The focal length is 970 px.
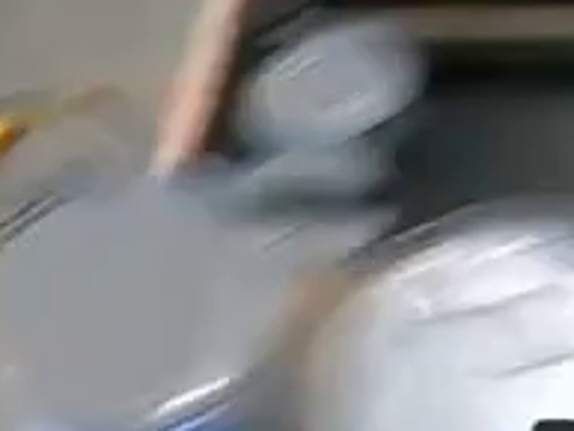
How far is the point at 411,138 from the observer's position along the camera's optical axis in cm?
53.5

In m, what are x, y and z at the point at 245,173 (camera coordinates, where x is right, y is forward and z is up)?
(-0.023, 0.493, 0.021)

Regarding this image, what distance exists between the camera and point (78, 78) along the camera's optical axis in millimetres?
1823

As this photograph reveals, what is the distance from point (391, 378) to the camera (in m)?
0.21

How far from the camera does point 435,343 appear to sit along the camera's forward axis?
21.0 cm

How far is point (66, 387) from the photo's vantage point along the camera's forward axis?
214mm

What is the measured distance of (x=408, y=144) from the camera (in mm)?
532

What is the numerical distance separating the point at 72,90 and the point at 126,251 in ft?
5.35

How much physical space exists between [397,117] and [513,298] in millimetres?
311

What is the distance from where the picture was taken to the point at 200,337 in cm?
21.7

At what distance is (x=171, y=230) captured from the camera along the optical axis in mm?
237

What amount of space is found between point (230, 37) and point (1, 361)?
15.19 inches

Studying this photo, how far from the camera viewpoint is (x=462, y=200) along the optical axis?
0.50 m

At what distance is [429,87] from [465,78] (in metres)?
0.02

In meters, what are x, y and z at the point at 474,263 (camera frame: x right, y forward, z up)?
(0.041, 0.221, -0.011)

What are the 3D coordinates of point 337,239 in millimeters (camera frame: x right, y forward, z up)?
(23, 467, -12)
